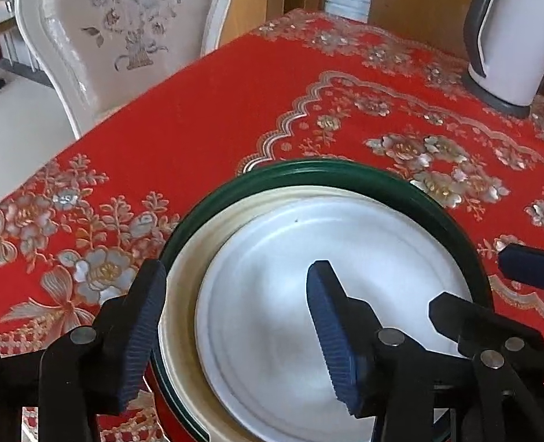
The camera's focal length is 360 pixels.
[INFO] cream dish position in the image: [182, 361]
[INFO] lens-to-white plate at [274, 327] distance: 6.5 inches.
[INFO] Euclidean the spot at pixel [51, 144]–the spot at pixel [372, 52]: 58.7 inches.
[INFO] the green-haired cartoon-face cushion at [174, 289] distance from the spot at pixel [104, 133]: Green-haired cartoon-face cushion not visible.
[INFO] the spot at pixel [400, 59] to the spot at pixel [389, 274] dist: 19.6 inches.
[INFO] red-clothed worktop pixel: [355, 84]
